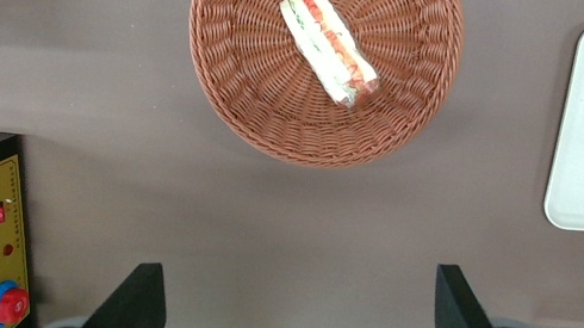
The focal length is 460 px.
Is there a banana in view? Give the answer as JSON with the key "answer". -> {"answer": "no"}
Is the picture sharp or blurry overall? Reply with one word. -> Sharp
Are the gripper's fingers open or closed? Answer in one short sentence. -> The gripper is open.
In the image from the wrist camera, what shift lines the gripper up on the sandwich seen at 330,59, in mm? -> 7 mm right, 65 mm up
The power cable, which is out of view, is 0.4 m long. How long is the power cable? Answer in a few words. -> 0.4 m long
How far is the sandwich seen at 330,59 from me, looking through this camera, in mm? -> 460 mm
